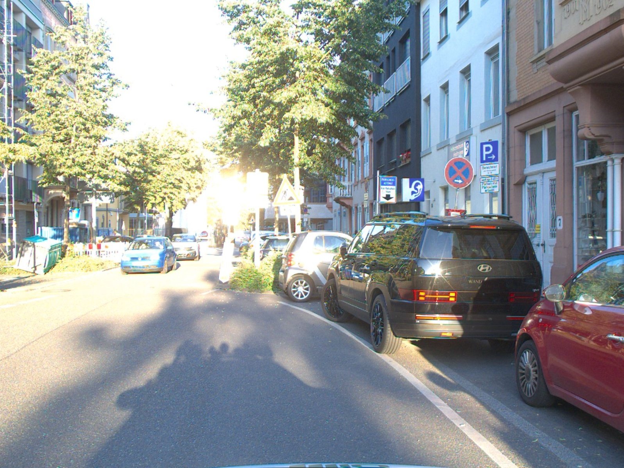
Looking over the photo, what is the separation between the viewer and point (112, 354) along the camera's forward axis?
7.77 meters

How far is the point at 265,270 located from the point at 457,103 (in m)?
8.30

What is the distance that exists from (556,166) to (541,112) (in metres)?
1.27

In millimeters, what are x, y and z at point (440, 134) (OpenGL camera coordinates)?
(4560, 3359, -22331)

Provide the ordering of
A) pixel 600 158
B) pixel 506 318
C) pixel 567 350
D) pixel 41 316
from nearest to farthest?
pixel 567 350 → pixel 506 318 → pixel 41 316 → pixel 600 158

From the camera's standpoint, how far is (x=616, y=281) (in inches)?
188

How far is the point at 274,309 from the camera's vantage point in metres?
12.4

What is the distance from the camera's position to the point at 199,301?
13.8 meters

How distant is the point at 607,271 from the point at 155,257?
21.4 metres

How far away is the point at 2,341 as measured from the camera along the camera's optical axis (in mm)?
8764

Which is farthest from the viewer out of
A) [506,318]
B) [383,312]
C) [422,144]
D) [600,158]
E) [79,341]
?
[422,144]

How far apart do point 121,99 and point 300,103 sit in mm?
12583

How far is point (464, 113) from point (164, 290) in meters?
10.8

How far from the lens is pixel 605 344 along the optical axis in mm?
4593

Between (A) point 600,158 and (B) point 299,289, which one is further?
(B) point 299,289

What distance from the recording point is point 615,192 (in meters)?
11.2

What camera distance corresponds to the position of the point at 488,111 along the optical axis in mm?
18101

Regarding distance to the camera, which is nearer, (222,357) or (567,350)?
(567,350)

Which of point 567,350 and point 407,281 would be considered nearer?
point 567,350

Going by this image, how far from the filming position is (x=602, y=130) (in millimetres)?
10966

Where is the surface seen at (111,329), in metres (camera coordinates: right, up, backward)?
(-3.09, -1.41, -9.68)

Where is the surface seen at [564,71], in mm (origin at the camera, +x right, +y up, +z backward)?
(4391, 2690, -10991)

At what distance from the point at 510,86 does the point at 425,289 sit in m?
10.7
